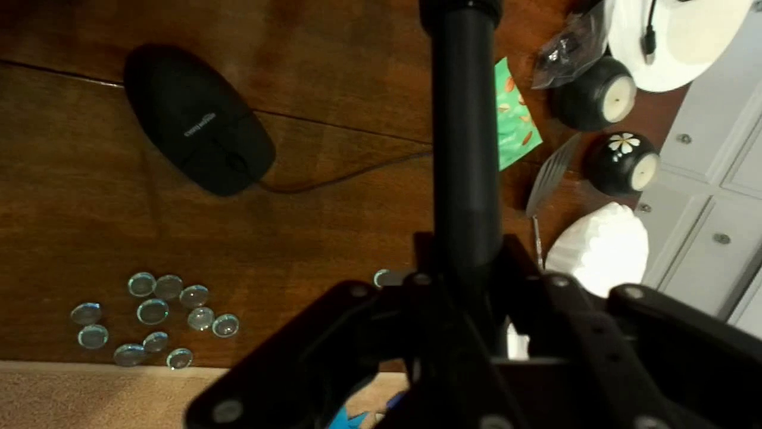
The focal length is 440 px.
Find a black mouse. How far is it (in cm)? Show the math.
Location: (199, 123)
Endpoints: (160, 150), (228, 82)
Size in the image = √((228 - 160)² + (150 - 82)²) = 96 px
Real size ≈ 5.9 cm
Distance from the camera = focal length · real size / size in the image = 440 · 5.9 / 96 = 27.0 cm
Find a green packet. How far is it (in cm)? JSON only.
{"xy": [520, 139], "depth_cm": 39.4}
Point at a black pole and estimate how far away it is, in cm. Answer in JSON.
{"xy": [459, 21], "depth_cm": 15.5}
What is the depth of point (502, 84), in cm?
38.0
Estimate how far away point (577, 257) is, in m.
0.449
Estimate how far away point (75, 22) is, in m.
0.247
